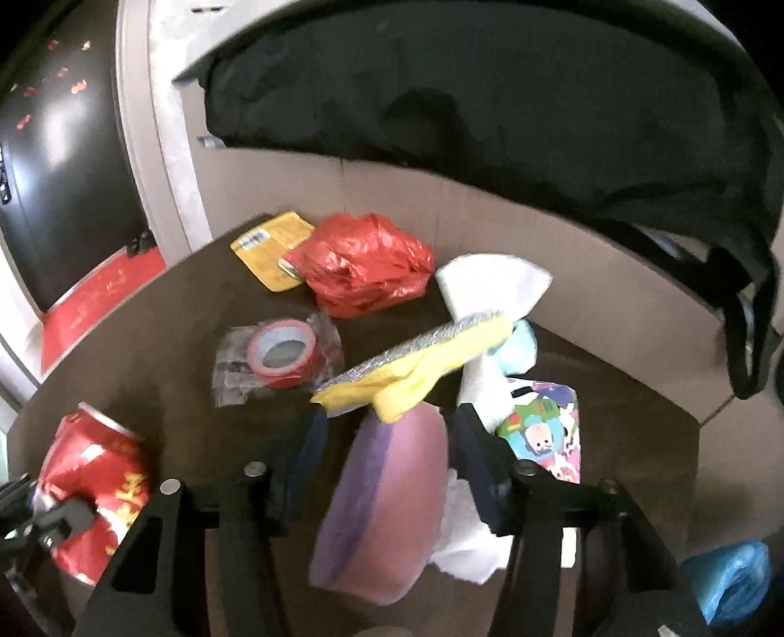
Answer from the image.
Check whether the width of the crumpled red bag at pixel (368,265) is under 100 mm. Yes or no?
yes
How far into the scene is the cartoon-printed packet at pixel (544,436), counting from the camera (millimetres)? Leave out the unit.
141
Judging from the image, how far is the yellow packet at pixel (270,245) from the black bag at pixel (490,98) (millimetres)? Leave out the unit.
272
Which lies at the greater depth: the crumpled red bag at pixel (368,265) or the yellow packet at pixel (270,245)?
yellow packet
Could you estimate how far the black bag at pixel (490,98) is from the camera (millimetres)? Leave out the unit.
141
